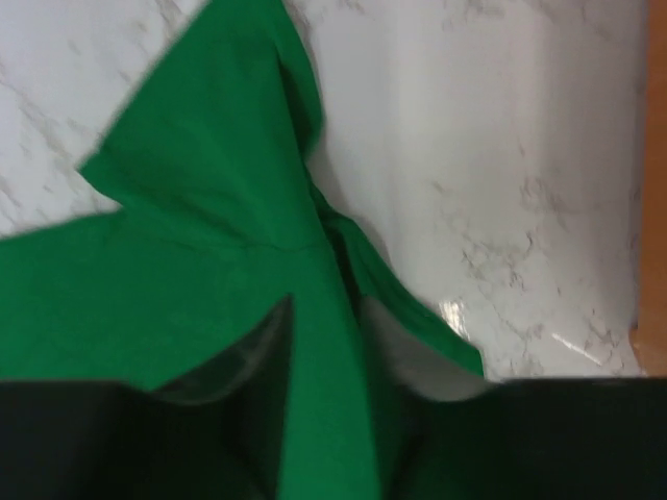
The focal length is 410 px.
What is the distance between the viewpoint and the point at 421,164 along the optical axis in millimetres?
235

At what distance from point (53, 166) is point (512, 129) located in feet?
0.965

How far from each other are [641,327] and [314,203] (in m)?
0.180

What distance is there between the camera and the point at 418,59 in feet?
0.760

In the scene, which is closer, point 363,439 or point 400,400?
point 400,400

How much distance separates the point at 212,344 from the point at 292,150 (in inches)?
5.18

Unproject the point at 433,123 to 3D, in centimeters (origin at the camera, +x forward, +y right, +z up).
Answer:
(23.2, 5.8, 7.3)

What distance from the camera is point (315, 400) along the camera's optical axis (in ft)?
0.793

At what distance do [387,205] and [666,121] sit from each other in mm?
144

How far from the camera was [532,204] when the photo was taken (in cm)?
22.6

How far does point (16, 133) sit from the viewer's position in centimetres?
27.8

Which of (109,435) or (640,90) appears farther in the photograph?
(640,90)

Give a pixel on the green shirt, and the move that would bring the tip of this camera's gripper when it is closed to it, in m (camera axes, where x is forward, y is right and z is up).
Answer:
(208,208), offset (0.094, -0.071, 0.046)

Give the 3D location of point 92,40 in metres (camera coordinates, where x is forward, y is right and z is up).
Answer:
(0.265, -0.157, 0.139)

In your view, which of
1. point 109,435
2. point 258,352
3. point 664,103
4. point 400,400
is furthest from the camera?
point 664,103

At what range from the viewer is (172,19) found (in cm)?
25.5

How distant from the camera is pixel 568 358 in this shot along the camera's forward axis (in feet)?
0.746

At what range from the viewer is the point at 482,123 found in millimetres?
228
